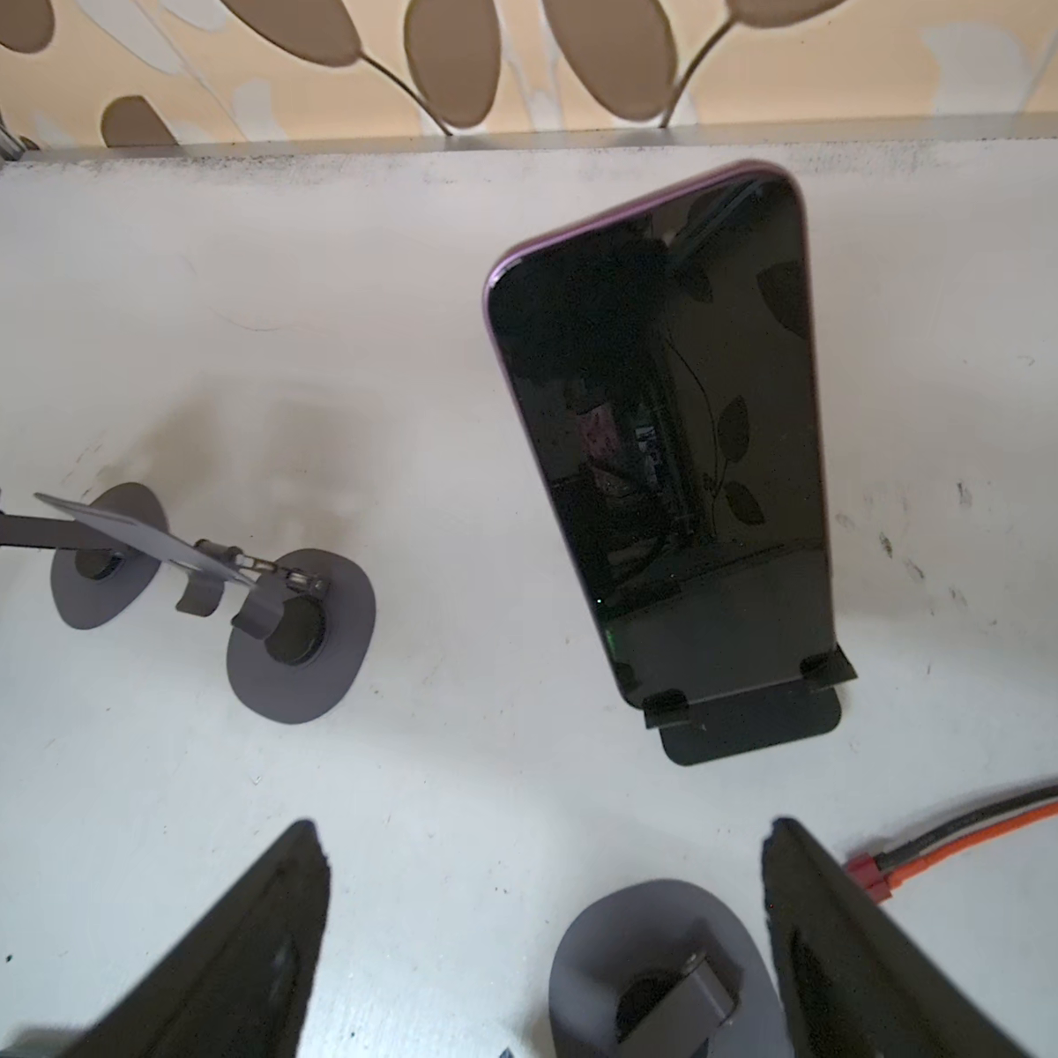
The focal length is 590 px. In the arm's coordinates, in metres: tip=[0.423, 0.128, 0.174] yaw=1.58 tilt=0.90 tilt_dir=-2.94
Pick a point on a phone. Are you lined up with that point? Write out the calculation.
Phone: pixel (650, 310)
Going straight down, the gripper lands at: (634, 814)
Gap right in the picture ≈ 0.026 m
Gap up in the picture ≈ 0.100 m
Picture right, in the arm's axes = (cos(yaw), sin(yaw)) = (cos(1.58), sin(1.58)) = (-0.009, 1.000)
Picture up, in the arm's axes = (-sin(yaw), cos(yaw)) = (-1.000, -0.009)
Move = gap right * picture right + gap up * picture up = 0.026 * (-0.009, 1.000) + 0.100 * (-1.000, -0.009) = (-0.100, 0.025) m
Target = tip + move = (0.423, 0.128) + (-0.100, 0.025) = (0.323, 0.153) m
Length of the move = sqrt((-0.100)^2 + 0.025^2) = 0.103 m
Lined up (within 0.02 m)? 0.103 >= 0.02, so no
